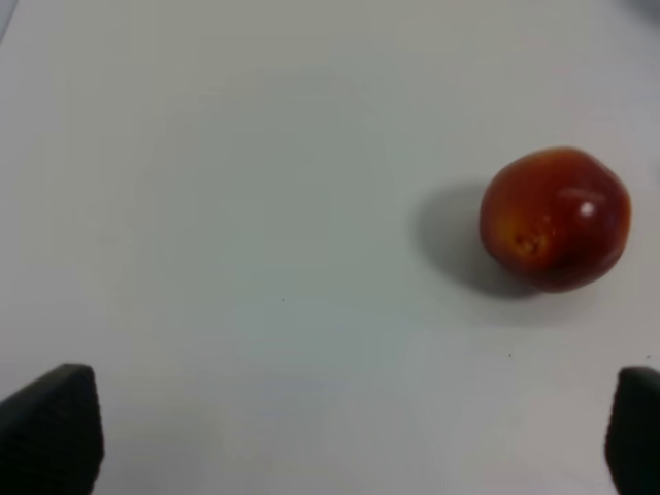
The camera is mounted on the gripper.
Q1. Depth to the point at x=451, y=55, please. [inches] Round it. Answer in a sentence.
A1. From the viewpoint of this photo, the point at x=451, y=55 is 18 inches away.

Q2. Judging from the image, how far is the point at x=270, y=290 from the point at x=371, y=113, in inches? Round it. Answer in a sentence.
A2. The straight-line distance between the point at x=270, y=290 and the point at x=371, y=113 is 6 inches.

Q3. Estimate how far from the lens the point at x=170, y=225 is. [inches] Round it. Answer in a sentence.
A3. The range from the camera to the point at x=170, y=225 is 15 inches.

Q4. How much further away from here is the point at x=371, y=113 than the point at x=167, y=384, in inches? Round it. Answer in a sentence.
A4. Measured from the camera, the point at x=371, y=113 sits behind the point at x=167, y=384 by 3 inches.

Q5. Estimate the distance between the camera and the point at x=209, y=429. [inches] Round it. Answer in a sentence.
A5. The distance from the camera to the point at x=209, y=429 is 13 inches.

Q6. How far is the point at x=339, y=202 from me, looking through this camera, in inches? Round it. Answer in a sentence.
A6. The range from the camera to the point at x=339, y=202 is 15 inches.

